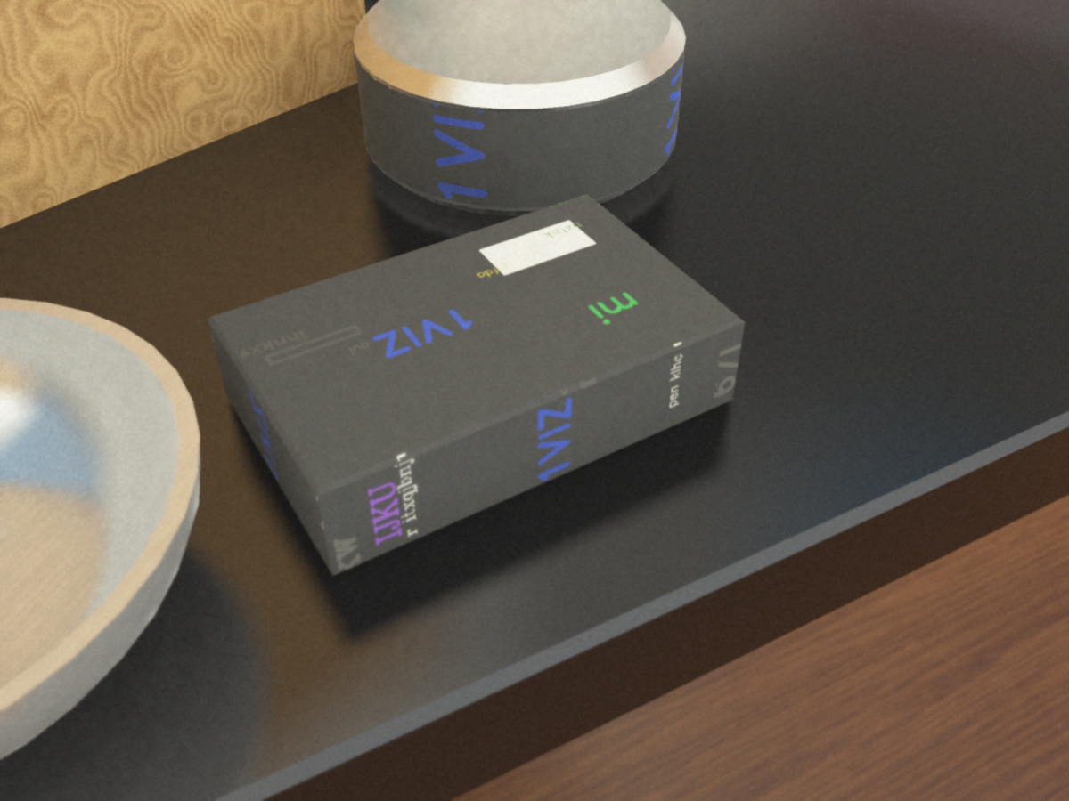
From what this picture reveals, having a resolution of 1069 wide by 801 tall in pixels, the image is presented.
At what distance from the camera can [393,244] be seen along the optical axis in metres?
0.259

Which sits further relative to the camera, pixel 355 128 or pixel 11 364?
pixel 355 128

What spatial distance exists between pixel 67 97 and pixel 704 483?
0.595ft

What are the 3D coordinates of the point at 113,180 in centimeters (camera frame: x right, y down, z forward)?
(-11.0, -5.8, 28.1)

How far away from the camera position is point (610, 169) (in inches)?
10.31

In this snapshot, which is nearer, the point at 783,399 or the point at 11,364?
the point at 11,364

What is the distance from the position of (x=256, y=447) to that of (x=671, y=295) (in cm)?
8.5

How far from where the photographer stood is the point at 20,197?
0.264m

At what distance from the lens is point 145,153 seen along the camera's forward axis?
11.17 inches

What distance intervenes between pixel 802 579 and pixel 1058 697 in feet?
3.750

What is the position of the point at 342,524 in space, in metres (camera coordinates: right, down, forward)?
(-0.031, 0.020, 0.176)

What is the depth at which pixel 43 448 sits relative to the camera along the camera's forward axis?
19.3cm

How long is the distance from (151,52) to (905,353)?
19.7cm

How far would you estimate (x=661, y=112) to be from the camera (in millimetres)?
265

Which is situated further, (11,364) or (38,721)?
(11,364)

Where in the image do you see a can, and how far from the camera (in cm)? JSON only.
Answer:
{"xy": [518, 98], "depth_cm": 24.5}

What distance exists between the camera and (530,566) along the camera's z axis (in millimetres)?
185

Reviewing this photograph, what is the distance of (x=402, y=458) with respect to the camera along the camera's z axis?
175 mm
